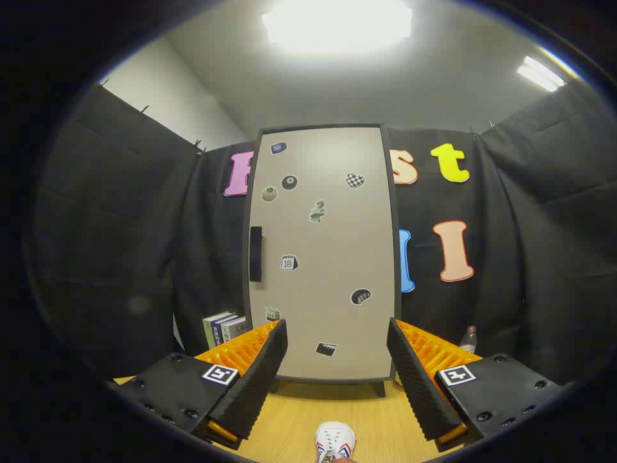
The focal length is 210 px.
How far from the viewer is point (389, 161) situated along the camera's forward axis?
488mm

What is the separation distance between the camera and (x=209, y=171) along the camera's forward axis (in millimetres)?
1211

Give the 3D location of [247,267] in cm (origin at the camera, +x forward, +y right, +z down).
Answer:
(50.8, -15.5, 10.2)

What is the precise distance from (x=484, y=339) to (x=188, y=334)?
160.0 cm

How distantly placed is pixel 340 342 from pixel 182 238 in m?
1.169

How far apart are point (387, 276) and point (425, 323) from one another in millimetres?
623

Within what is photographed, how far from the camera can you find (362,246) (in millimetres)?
464

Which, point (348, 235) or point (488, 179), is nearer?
point (348, 235)

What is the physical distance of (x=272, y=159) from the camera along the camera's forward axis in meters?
0.565

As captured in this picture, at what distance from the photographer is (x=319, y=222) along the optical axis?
49.7 centimetres

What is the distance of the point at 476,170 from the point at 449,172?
15.5 cm

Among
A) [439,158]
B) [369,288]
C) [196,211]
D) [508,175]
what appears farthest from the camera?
[196,211]

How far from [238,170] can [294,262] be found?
889 mm

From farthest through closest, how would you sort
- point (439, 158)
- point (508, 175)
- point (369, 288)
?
point (439, 158) > point (508, 175) > point (369, 288)

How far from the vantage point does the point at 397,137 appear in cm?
93.3

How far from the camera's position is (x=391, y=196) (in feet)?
1.540

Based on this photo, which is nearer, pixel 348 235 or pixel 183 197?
pixel 348 235

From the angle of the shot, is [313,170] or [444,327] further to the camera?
[444,327]

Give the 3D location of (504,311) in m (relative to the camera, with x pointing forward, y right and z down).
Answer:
(0.527, 0.799, 0.385)

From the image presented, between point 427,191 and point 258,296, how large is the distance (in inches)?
33.99

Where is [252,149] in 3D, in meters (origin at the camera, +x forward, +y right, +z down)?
(1.153, -0.350, -0.559)

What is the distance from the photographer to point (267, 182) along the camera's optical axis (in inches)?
21.62

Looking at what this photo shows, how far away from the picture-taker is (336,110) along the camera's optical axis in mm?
2160
